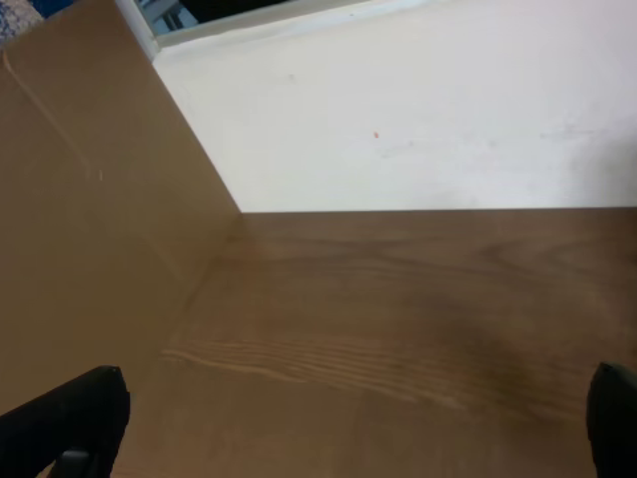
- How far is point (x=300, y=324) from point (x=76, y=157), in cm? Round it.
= 41
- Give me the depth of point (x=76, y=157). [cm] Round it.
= 61
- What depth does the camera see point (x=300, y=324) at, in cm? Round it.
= 69
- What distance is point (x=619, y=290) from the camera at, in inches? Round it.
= 22
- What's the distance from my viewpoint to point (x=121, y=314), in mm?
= 681
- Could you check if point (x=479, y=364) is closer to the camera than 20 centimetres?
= Nope
